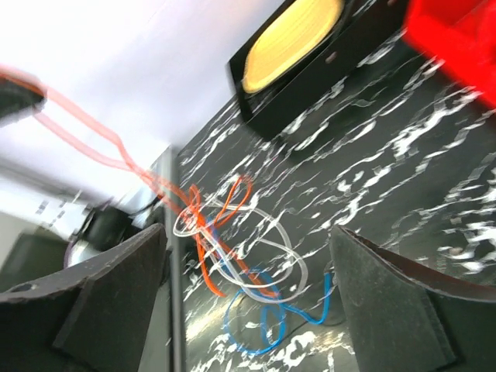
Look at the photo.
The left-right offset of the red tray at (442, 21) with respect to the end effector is 222 millimetres right.
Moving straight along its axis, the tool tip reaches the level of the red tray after 287 millimetres.
